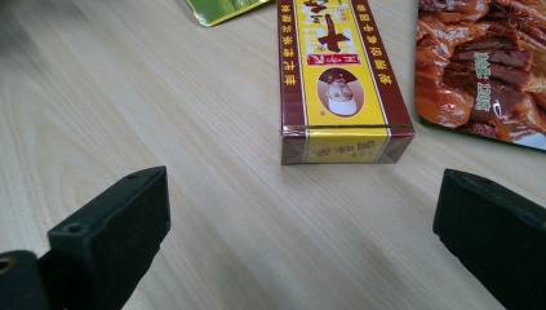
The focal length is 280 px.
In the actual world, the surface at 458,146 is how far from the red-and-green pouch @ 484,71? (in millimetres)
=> 55 mm
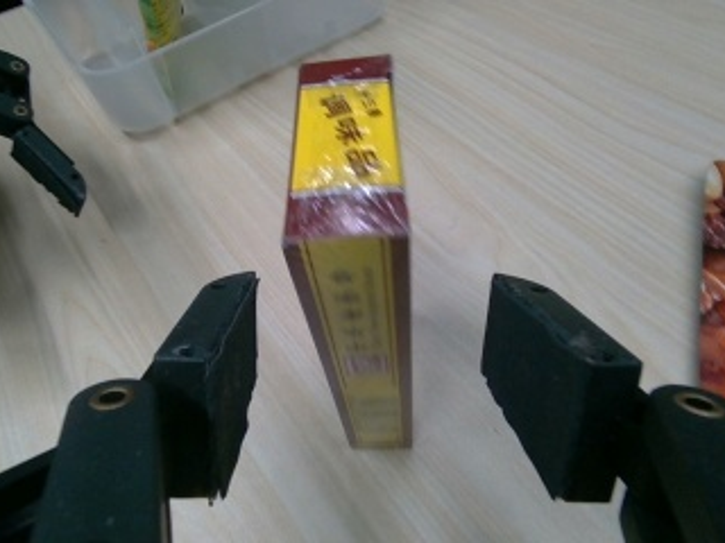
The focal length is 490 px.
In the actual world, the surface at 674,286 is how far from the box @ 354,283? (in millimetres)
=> 178 mm
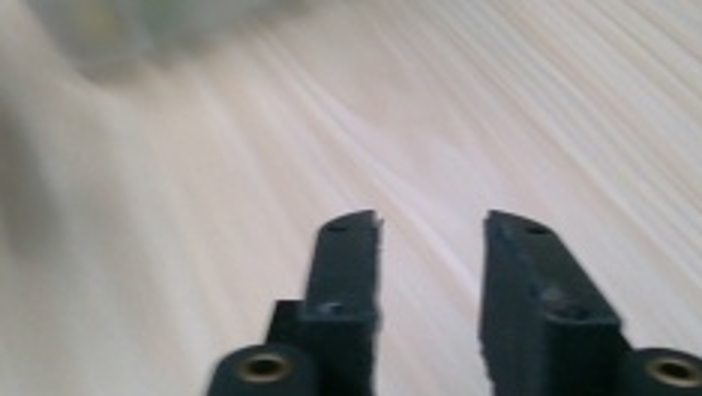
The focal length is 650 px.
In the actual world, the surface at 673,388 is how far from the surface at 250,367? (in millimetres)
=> 44 mm
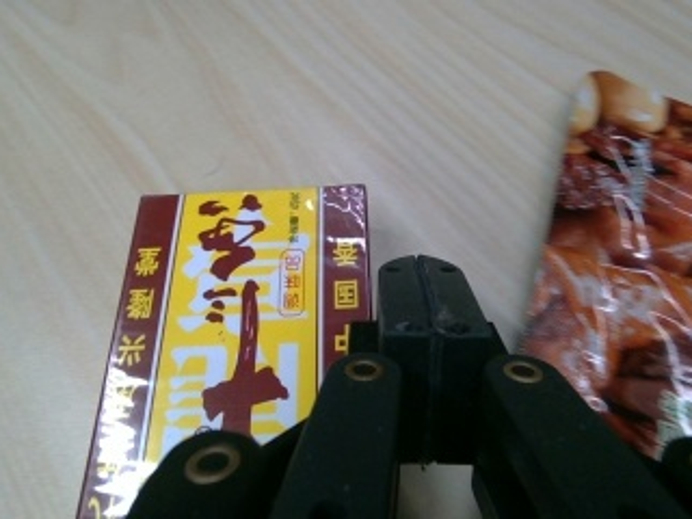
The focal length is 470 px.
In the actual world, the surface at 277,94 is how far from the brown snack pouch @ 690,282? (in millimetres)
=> 141 mm
